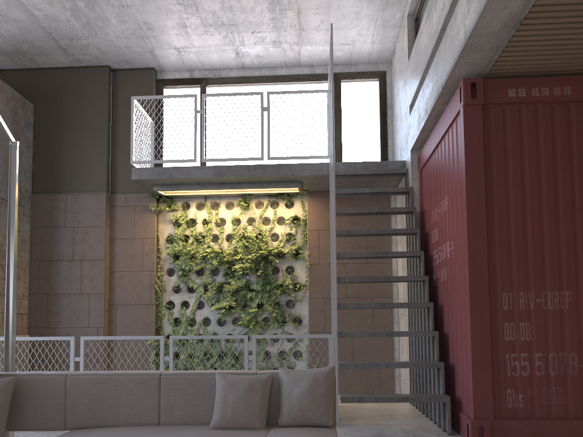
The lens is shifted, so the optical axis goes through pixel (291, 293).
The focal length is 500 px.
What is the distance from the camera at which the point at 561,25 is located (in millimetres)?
3628

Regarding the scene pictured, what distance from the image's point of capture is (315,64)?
770 cm

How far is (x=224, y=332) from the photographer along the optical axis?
24.7ft

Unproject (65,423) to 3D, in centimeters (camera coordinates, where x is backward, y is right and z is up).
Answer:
(-322, -146, -84)

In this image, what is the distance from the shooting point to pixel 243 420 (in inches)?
117

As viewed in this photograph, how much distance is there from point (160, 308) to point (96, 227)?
1522 millimetres

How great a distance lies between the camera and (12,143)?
434 cm

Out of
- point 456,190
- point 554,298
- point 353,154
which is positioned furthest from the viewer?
point 353,154

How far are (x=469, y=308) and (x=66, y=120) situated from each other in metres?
6.61

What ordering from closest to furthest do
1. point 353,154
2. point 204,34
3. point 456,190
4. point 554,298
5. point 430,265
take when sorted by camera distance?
1. point 554,298
2. point 456,190
3. point 430,265
4. point 204,34
5. point 353,154

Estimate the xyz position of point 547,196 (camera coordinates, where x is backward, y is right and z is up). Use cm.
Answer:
(-421, 216, 82)

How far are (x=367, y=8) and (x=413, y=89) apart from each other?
1344 millimetres

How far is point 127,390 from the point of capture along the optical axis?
3.21 m

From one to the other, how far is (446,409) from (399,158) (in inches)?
149

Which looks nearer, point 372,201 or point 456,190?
point 456,190

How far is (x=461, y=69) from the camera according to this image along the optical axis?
4.23 m

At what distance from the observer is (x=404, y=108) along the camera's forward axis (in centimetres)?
656

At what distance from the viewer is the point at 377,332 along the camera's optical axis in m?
4.93

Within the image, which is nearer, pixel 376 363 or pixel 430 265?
pixel 376 363

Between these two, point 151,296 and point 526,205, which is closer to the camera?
point 526,205

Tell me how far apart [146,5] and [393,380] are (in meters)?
5.92

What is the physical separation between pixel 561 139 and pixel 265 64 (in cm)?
490

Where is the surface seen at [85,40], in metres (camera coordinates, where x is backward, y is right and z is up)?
(-6.99, -2.88, 3.55)
